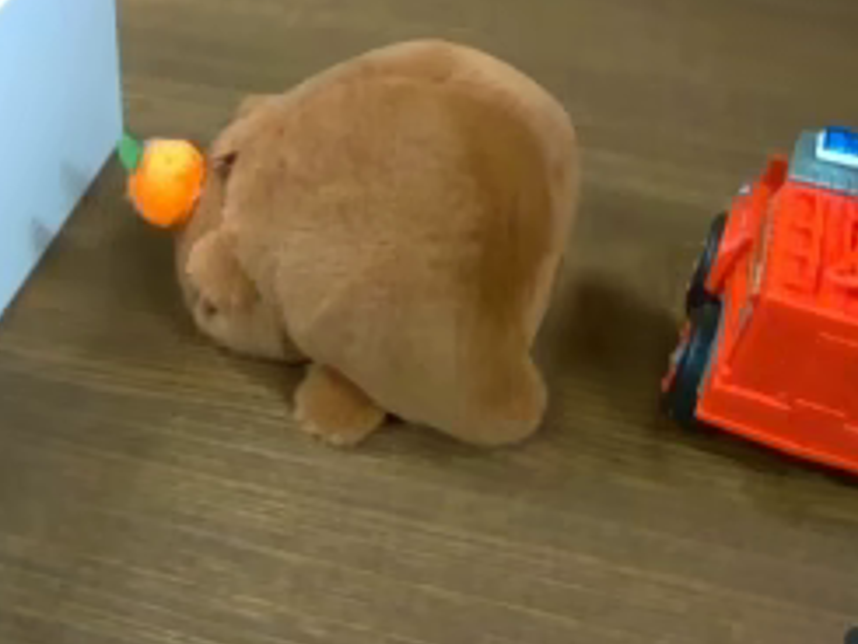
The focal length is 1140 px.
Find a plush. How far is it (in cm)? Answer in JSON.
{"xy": [390, 243], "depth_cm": 26.5}
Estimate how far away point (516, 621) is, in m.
0.263
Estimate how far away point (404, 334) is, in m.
0.274
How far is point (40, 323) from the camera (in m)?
0.327
